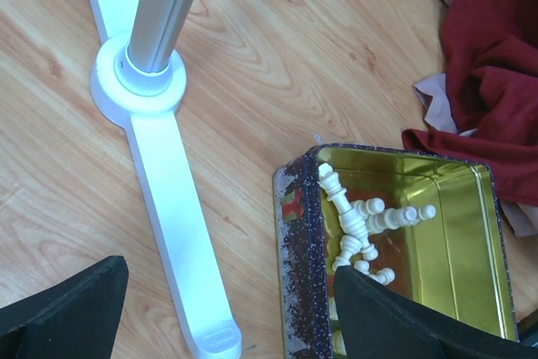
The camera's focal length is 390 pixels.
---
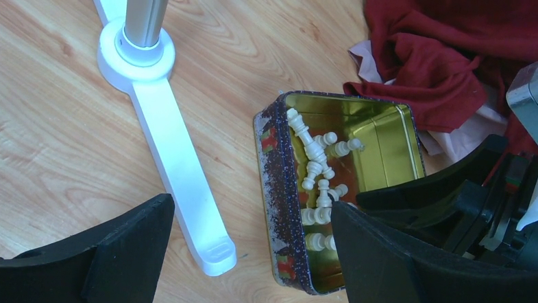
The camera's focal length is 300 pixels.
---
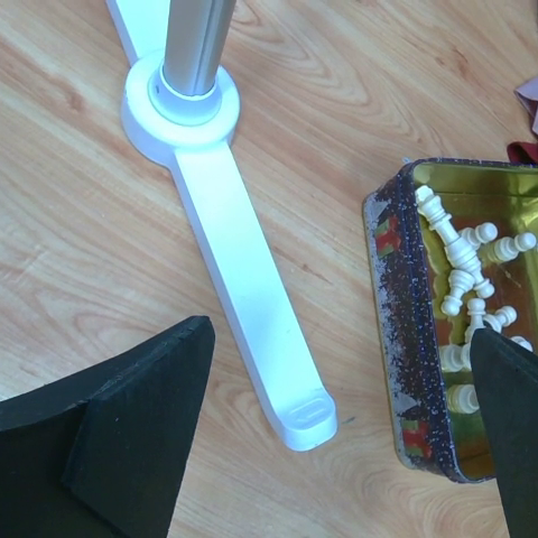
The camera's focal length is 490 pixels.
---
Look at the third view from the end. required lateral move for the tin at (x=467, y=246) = right
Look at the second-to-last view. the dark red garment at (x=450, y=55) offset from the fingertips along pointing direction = 8.8 inches
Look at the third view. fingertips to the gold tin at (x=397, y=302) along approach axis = 3.0 inches
